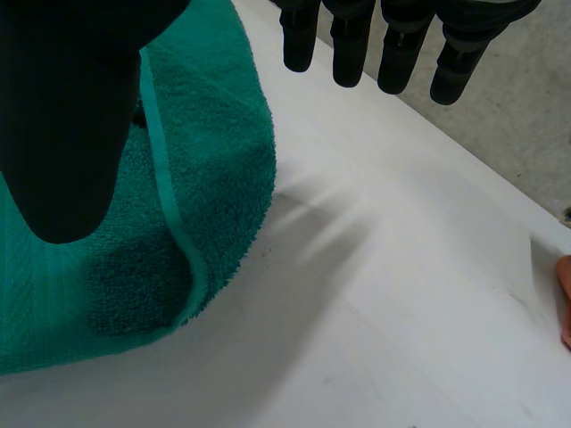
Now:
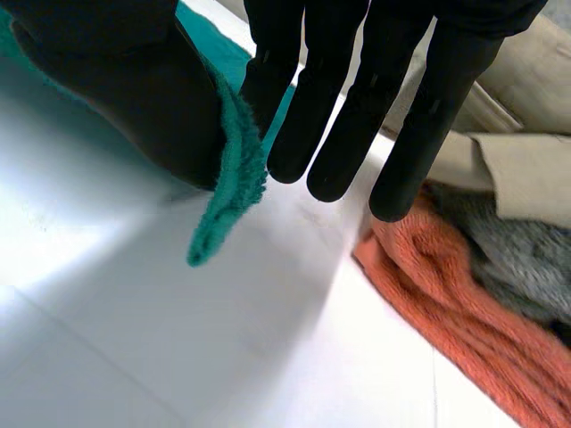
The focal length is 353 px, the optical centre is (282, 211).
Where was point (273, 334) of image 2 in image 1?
[537, 406]
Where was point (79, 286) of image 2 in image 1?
[423, 351]
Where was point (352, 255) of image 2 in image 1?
[563, 340]
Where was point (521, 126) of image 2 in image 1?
out of view
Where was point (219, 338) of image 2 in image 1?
[507, 403]
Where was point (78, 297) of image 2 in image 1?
[426, 359]
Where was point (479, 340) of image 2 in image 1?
out of view
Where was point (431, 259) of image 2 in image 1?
out of view
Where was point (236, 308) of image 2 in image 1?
[507, 380]
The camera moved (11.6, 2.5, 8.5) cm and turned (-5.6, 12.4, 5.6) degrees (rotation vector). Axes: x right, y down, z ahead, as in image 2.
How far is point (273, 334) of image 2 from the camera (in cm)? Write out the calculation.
Same point in image 1: (537, 406)
Lens distortion: small
With the camera's turn undone = (537, 406) rotated by (5.6, -12.4, -5.6) degrees = (441, 326)
Parallax in x = 441 - 273 = 168 px
Pixels from centre = 441 - 282 = 159 px
Depth = (focal length · move right - pixels from centre · move ahead) / parallax = (353 · 11.6 - 159 · 8.5) / 168 = (4094.8 - 1351.5) / 168 = 2743.3 / 168 = 16.3 cm
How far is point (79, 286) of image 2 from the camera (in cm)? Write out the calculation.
Same point in image 1: (423, 351)
Lens distortion: small
With the camera's turn undone = (423, 351) rotated by (5.6, -12.4, -5.6) degrees = (347, 296)
Parallax in x = 347 - 79 = 268 px
Pixels from centre = 347 - 282 = 65 px
Depth = (focal length · move right - pixels from centre · move ahead) / parallax = (353 · 11.6 - 65 · 8.5) / 268 = (4094.8 - 552.5) / 268 = 3542.3 / 268 = 13.2 cm
